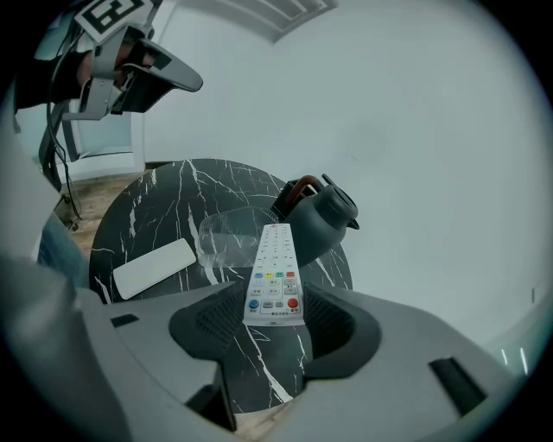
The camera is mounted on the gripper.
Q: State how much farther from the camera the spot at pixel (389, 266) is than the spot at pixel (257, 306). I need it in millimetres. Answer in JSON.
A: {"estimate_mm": 336}
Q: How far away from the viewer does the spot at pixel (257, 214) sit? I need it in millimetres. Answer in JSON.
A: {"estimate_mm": 282}
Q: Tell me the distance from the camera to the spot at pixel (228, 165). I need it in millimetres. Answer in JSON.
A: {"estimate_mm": 524}
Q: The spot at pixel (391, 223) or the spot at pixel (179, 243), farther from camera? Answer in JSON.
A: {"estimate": "spot at pixel (391, 223)"}
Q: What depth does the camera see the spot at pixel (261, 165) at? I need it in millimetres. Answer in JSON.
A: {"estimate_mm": 952}
